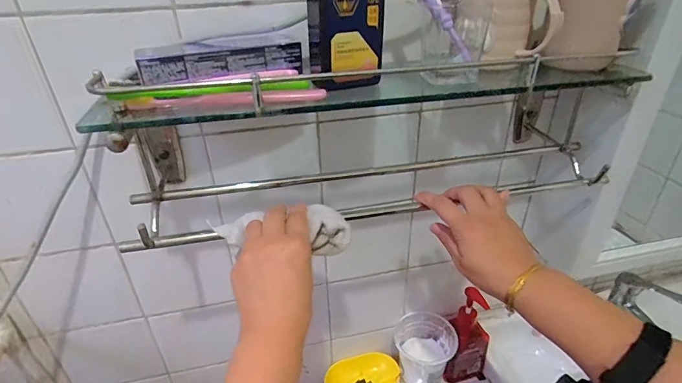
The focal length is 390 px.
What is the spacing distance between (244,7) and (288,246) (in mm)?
293

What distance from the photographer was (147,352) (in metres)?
0.707

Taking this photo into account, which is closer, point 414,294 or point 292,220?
point 292,220

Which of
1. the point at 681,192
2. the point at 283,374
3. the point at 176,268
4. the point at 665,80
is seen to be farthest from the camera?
the point at 681,192

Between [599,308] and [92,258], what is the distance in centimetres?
64.5

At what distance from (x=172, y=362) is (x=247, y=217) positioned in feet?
1.569

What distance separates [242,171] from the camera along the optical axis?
0.568 metres

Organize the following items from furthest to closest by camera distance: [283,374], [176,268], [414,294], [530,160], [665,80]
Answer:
[414,294]
[530,160]
[176,268]
[665,80]
[283,374]

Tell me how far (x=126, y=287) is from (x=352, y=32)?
0.528 meters

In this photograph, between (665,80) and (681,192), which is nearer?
(665,80)

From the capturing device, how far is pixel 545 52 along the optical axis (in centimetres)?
47.6

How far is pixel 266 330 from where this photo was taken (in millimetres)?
336

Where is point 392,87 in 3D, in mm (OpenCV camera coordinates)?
(75, -152, 571)

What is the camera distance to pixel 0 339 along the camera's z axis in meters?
0.565

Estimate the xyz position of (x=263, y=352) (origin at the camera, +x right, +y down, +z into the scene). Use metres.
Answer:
(-0.064, 0.133, 0.326)

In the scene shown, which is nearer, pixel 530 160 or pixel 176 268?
pixel 176 268

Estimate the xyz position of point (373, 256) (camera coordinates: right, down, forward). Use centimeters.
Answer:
(5.9, 12.0, 72.6)

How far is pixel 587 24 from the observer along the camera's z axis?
44.8 centimetres

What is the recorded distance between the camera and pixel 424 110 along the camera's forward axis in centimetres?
58.8

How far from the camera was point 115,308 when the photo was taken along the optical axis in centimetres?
64.2

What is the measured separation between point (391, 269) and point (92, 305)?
1.668ft

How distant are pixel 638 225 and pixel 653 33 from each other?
0.897 meters

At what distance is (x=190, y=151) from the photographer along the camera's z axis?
1.745 ft
